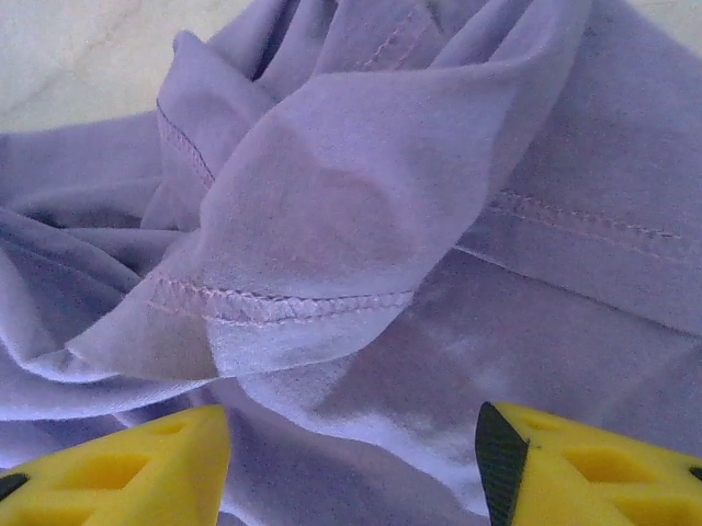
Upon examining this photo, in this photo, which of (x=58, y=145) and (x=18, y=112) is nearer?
(x=58, y=145)

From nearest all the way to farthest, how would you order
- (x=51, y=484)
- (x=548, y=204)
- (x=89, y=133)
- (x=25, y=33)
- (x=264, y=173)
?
(x=51, y=484)
(x=264, y=173)
(x=548, y=204)
(x=89, y=133)
(x=25, y=33)

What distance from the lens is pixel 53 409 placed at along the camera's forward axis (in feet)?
0.380

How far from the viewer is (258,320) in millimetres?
92

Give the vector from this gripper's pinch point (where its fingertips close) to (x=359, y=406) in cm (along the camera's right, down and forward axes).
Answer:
(0.2, 0.6, 3.3)

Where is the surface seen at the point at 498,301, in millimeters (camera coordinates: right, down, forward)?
(42, 10, 118)

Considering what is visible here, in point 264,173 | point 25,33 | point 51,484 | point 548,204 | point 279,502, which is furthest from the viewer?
point 25,33

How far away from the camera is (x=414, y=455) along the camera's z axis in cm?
12.3

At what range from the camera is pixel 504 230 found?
115mm

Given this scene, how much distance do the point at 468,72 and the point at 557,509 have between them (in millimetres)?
77

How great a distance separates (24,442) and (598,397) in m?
0.182

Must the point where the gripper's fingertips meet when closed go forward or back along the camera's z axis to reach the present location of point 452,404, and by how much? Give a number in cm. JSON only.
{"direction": "forward", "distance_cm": 2.6}

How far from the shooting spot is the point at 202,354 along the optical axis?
0.304 feet

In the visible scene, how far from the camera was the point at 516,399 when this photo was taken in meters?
0.114

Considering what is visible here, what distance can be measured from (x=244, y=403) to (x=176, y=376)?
54 millimetres

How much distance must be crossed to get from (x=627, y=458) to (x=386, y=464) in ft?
0.251

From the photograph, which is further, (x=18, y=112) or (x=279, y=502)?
(x=18, y=112)

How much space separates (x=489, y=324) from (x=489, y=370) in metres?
0.012

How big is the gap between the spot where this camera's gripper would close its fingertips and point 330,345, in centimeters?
2.1

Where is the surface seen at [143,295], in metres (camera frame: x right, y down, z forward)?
(-0.043, 0.007, 0.091)

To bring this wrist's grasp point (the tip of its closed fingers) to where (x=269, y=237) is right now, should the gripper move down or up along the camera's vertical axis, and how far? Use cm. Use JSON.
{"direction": "up", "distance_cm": 4.1}

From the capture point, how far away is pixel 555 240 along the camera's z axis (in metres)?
0.110

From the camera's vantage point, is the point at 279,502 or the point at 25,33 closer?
the point at 279,502

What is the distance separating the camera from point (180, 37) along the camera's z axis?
145 mm

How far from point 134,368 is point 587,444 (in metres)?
0.087

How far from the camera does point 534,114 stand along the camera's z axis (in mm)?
96

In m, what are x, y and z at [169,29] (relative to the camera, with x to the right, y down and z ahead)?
(-0.080, -0.107, 0.194)
